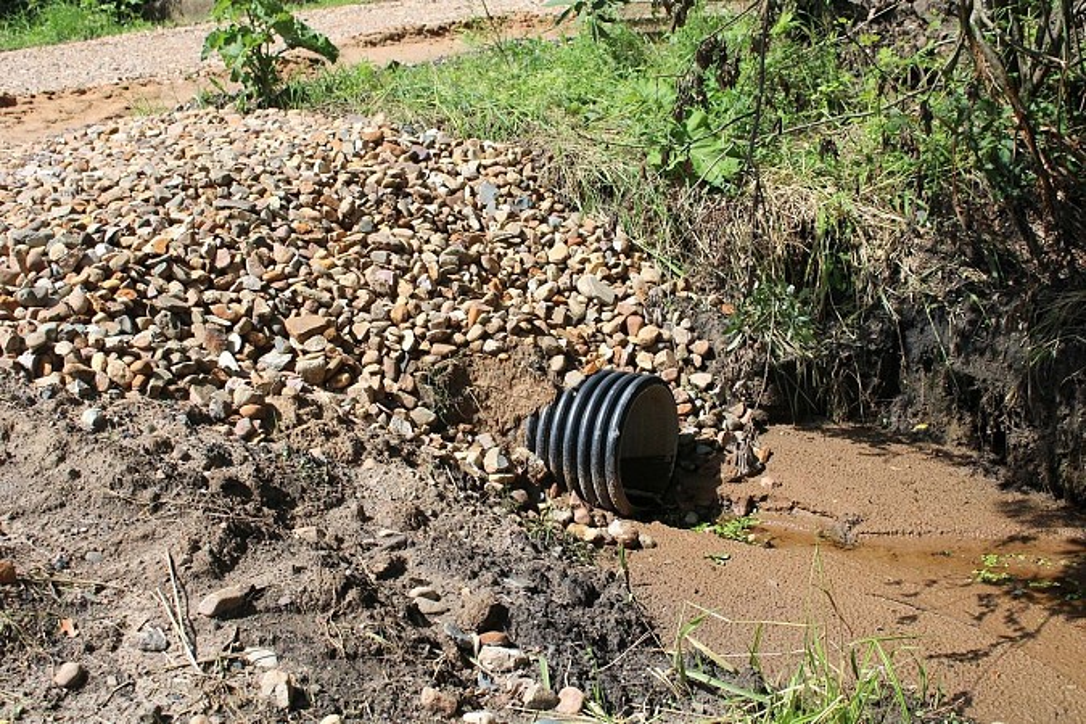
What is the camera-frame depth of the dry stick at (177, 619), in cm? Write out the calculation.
Edge pixels: (163, 554), (202, 673)
Physical size across the line of sight: about 33.8 cm
Apparent size = sqrt((202 - 163)^2 + (673 - 554)^2) = 125 px
Focal length: about 1330 px
Depth = focal length * physical size / apparent size = 1330 * 33.8 / 125 = 359.6 cm
